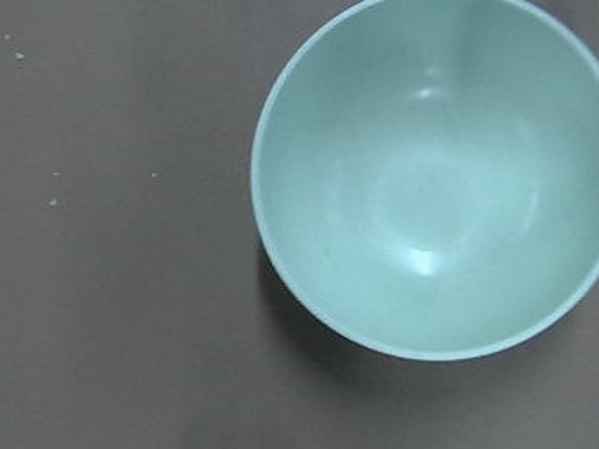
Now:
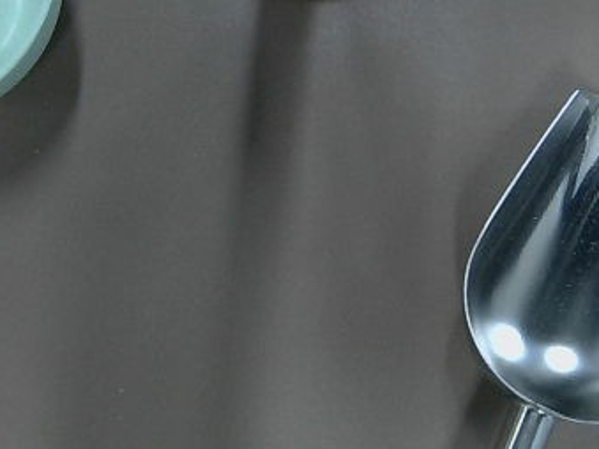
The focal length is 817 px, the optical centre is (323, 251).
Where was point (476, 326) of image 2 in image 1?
out of view
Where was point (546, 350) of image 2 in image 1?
out of view
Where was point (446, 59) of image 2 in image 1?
out of view
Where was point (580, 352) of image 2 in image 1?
out of view
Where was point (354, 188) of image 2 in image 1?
out of view
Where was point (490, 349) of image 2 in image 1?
out of view
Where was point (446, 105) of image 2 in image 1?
out of view
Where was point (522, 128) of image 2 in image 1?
out of view
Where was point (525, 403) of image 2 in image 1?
out of view
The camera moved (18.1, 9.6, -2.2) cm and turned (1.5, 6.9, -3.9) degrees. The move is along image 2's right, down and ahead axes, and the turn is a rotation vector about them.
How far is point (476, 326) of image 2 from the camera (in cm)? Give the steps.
Match in image 1: out of view, so can't triangulate
Depth by eye ≈ 32.7 cm
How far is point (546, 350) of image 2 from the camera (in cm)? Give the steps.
Match in image 1: out of view, so can't triangulate
Depth by eye ≈ 33.8 cm
